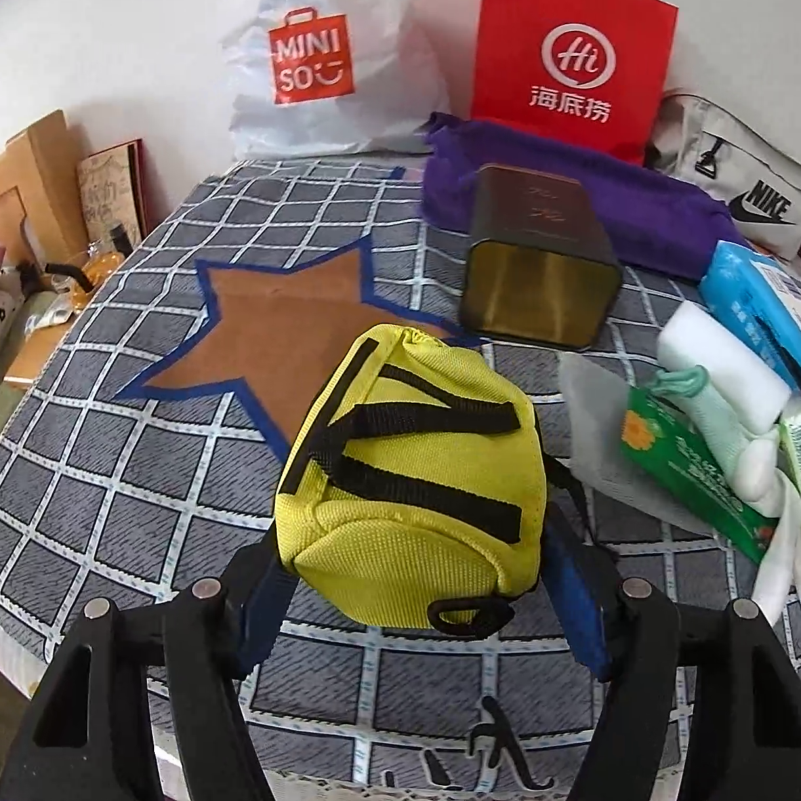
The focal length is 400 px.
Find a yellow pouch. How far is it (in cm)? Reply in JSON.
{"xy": [410, 500], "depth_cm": 9.3}
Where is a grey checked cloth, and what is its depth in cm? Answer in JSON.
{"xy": [130, 500], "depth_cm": 14.4}
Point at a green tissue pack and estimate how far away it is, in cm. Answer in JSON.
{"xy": [662, 441], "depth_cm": 16.1}
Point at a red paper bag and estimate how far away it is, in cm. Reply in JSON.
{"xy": [603, 89], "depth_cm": 32.3}
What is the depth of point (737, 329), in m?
0.235
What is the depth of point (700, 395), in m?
0.153
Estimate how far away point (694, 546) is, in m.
0.153
